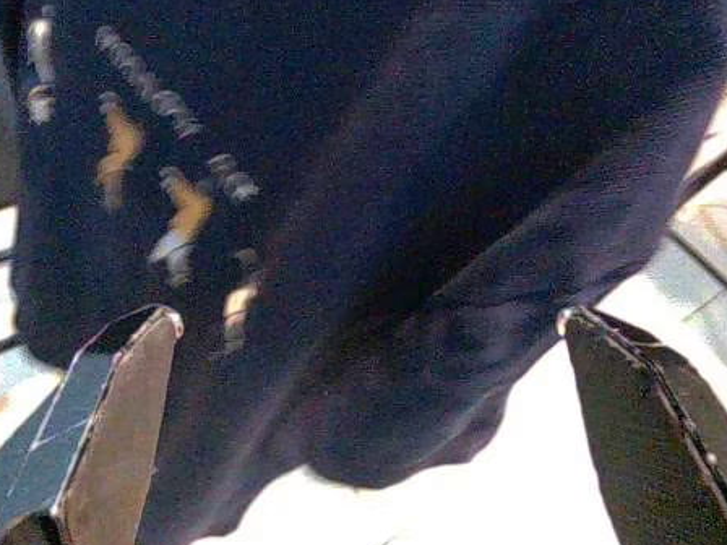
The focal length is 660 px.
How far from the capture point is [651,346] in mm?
98

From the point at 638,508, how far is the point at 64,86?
374mm

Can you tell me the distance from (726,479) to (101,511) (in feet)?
0.23

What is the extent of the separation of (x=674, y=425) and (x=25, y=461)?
76 millimetres

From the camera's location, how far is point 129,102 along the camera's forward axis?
1.125 feet

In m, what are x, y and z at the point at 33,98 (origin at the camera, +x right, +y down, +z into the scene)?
(-0.205, -0.108, 0.391)

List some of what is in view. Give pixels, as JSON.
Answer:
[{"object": "navy shirt", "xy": [348, 85]}]

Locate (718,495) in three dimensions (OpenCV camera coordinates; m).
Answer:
(0.039, 0.024, 0.077)

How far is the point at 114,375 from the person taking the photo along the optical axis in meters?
0.08

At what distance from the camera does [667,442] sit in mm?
85

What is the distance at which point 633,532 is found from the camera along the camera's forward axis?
0.09 meters

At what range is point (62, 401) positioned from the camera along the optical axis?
8.0 centimetres

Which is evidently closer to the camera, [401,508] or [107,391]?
[107,391]

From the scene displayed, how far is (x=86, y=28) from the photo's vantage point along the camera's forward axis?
13.10 inches

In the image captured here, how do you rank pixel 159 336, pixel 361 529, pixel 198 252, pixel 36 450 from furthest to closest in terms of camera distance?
1. pixel 361 529
2. pixel 198 252
3. pixel 159 336
4. pixel 36 450

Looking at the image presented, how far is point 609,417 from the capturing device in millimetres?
101

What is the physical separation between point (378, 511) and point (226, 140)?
0.65m

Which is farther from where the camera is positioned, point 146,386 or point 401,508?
point 401,508
